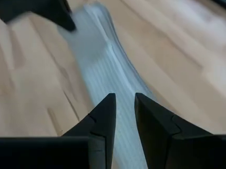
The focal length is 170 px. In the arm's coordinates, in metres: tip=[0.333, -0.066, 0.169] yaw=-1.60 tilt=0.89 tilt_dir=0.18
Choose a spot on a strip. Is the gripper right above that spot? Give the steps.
Strip: at (102, 59)
Where the gripper would land: (147, 141)
Offset right in the picture: about -0.075 m
Offset up in the picture: about 0.156 m
Picture right, in the arm's axes = (cos(yaw), sin(yaw)) = (cos(-1.60), sin(-1.60)) = (-0.029, -1.000)
Picture up, in the arm's axes = (-sin(yaw), cos(yaw)) = (1.000, -0.029)
Move = offset right * picture right + offset up * picture up = -0.075 * (-0.029, -1.000) + 0.156 * (1.000, -0.029) = (0.158, 0.070) m
Goal = tip + move = (0.333, -0.066) + (0.158, 0.070) = (0.491, 0.004) m
Distance to move = sqrt(0.158^2 + 0.070^2) = 0.173 m
Lined up (within 0.02 m)? 0.173 >= 0.02, so no
